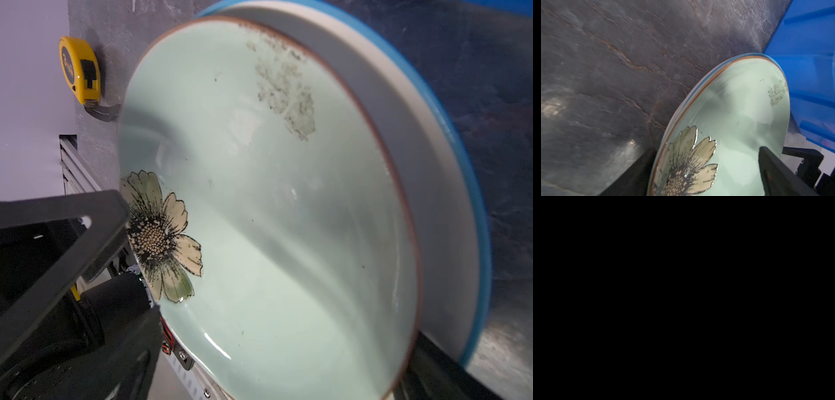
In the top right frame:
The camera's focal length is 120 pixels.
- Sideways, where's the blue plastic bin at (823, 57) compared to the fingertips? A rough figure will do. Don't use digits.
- Five inches right
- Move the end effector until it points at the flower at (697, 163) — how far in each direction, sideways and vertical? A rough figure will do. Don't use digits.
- Zero inches left; one inch down
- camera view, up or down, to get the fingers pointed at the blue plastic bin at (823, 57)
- Up
